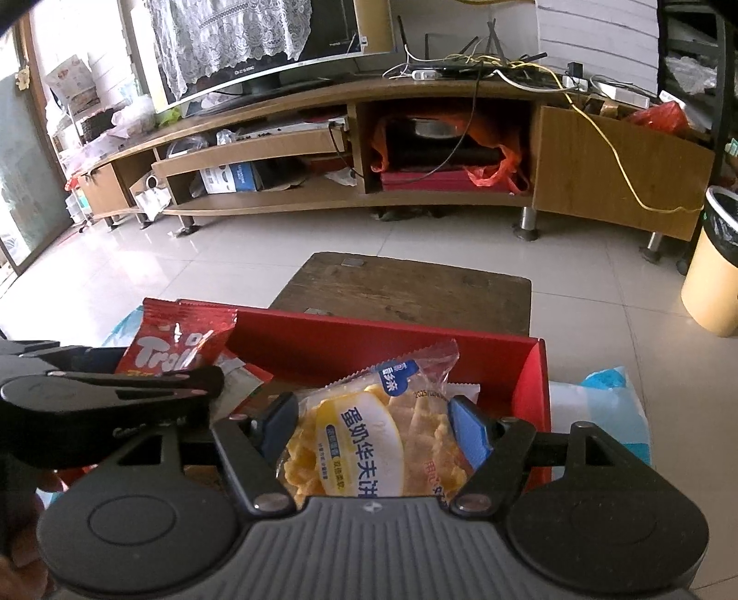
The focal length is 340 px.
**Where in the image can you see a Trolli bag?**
(x=173, y=343)

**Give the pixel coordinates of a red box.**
(x=530, y=382)

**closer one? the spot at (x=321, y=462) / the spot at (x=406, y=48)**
the spot at (x=321, y=462)

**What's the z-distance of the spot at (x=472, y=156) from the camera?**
~68.9 centimeters

